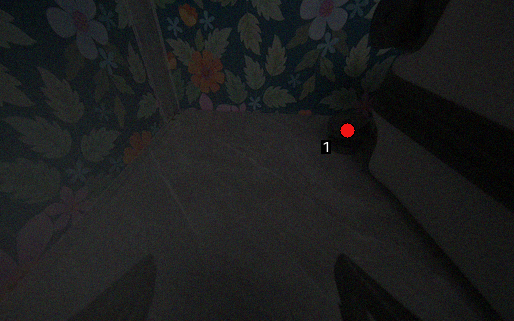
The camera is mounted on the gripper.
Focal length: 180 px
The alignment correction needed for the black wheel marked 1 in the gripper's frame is 16.2 cm right and 0.1 cm up.
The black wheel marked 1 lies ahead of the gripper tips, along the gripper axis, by 21.2 cm.
